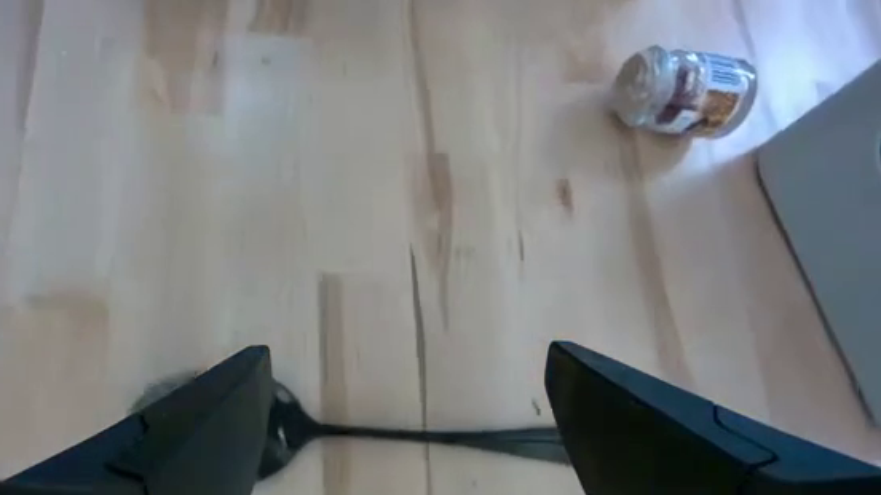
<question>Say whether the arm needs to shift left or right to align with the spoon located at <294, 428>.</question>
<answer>Left</answer>
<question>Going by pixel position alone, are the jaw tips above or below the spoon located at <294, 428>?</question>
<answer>Above</answer>
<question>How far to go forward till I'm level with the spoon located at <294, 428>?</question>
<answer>0.079 m</answer>
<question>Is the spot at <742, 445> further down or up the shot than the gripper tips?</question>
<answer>Down</answer>
